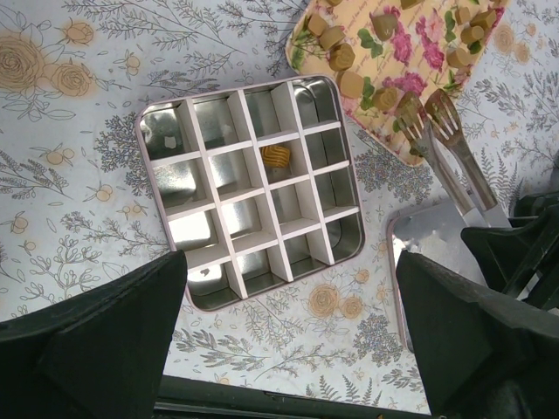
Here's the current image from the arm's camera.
Tell me which of the flowered tray at pixel <401, 44> and the tin at pixel <210, 175> sits nearer to the lens. Use a full sentence. In the comparison between the flowered tray at pixel <401, 44> and the tin at pixel <210, 175>, the closer to the camera is the tin.
point <5, 47> vs the chocolate at pixel <344, 58>, which is further away
Use a full sentence. Given point <5, 47> and the chocolate at pixel <344, 58>, the farther one from the lens is the chocolate at pixel <344, 58>.
Camera-to-point <314, 173> range? Use a full sentence. Seen from the camera, point <314, 173> lies at a depth of 355 mm.
